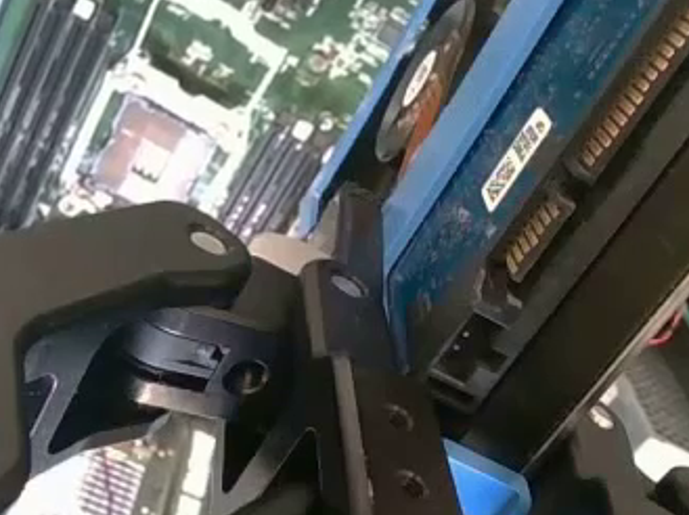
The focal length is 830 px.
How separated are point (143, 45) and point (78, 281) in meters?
0.363

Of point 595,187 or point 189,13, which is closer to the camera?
point 595,187

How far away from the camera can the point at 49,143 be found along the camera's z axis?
0.447 meters

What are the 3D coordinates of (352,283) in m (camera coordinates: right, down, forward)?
(0.001, 0.004, 0.115)

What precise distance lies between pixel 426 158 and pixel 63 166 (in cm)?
35.6

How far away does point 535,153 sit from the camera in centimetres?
10.8

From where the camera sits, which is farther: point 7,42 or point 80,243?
point 7,42

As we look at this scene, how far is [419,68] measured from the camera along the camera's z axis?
6.83 inches

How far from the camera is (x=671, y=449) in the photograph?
14.05 inches

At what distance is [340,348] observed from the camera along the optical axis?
96 mm

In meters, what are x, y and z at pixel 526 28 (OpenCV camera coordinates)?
(0.027, -0.034, 0.122)

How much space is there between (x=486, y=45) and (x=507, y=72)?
0.016 metres

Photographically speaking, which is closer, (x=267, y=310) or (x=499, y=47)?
(x=267, y=310)

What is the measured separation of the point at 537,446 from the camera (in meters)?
0.108

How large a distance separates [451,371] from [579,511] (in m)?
0.024

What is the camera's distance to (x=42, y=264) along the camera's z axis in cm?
8.7

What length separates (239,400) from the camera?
0.340 ft

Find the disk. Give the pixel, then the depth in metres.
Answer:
[576,160], 0.100 metres
